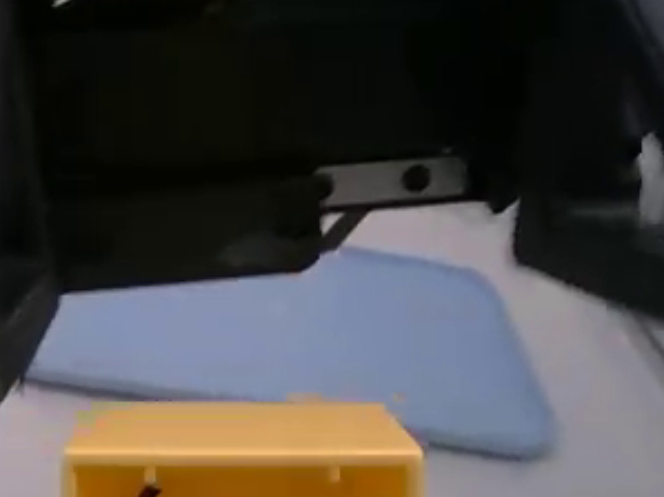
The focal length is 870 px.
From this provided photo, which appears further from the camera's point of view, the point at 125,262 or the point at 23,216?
the point at 125,262

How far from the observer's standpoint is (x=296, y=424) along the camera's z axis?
0.280 ft

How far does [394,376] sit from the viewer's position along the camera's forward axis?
1.912 feet

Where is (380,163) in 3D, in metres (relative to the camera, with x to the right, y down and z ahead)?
(0.009, -0.016, 0.168)

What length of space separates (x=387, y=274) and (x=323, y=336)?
14.4cm

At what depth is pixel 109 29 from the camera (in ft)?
0.499

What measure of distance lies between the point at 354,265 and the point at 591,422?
0.244 m

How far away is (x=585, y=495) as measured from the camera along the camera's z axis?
507mm

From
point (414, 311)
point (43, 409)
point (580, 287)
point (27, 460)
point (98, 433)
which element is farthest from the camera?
point (414, 311)

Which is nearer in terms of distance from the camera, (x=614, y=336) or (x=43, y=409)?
(x=43, y=409)

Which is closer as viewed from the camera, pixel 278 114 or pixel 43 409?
pixel 278 114

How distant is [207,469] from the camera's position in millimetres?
76

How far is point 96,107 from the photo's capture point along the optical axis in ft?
0.506

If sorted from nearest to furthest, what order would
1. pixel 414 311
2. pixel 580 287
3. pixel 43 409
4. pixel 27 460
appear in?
pixel 580 287 < pixel 27 460 < pixel 43 409 < pixel 414 311

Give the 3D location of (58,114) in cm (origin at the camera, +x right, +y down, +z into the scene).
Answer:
(-4.9, -2.4, 15.4)

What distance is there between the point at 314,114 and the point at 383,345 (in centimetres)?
47.3

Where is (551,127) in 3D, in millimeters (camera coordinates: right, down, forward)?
(36, -20, 152)

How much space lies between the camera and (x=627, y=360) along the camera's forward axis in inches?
27.01

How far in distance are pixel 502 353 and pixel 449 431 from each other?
0.422 ft

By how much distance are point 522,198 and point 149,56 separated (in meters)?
0.072

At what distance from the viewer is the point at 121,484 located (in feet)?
0.244

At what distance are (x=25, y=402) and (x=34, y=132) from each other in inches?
14.65

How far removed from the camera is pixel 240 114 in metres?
0.159
